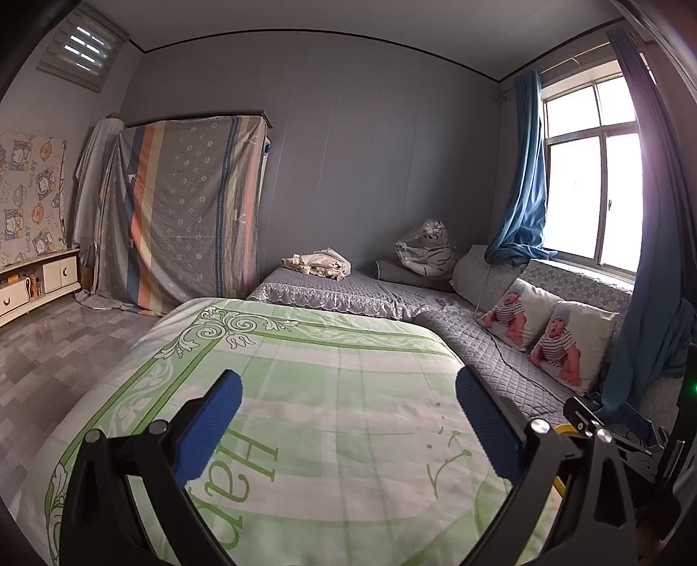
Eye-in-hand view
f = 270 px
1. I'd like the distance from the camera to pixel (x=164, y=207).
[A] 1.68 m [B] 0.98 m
A
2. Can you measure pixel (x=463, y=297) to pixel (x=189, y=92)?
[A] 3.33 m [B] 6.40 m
A
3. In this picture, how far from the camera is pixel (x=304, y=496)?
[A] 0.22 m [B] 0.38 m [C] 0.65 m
A
